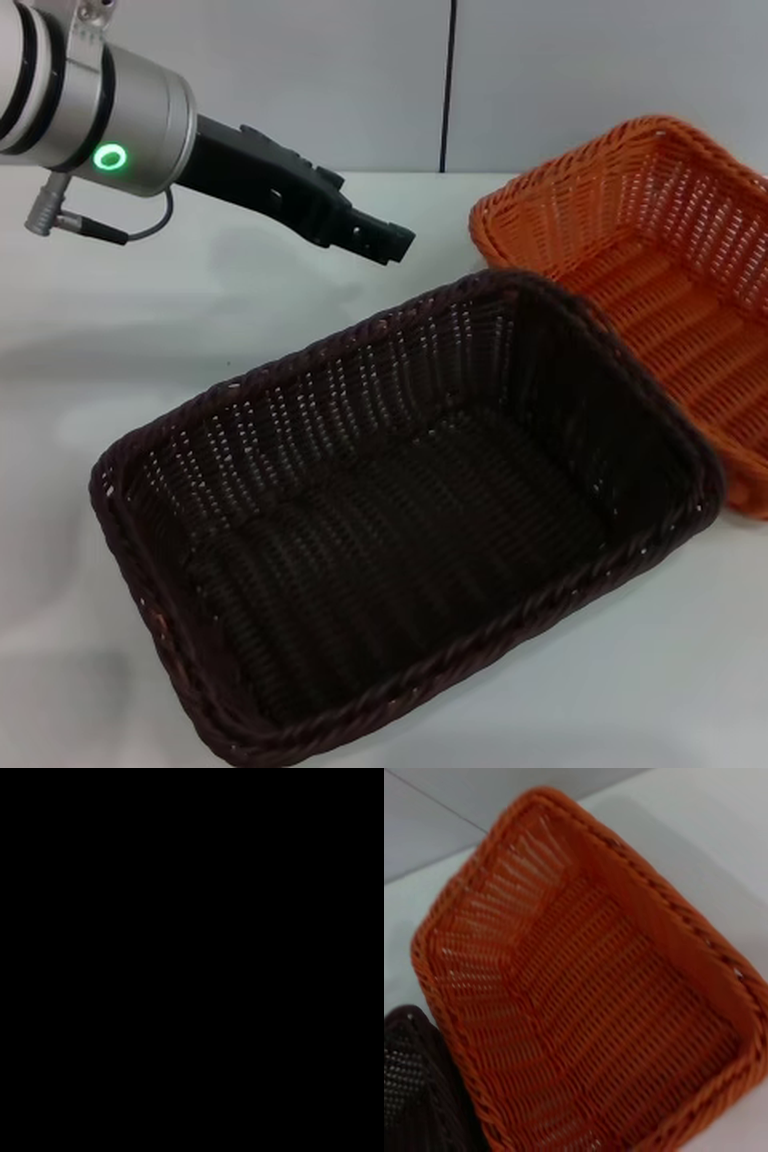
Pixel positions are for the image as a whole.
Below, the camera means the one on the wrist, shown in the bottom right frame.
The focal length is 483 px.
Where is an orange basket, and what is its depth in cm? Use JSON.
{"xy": [598, 993], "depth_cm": 41.0}
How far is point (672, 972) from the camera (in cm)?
37.5
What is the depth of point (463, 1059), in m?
0.376
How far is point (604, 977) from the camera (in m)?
0.410
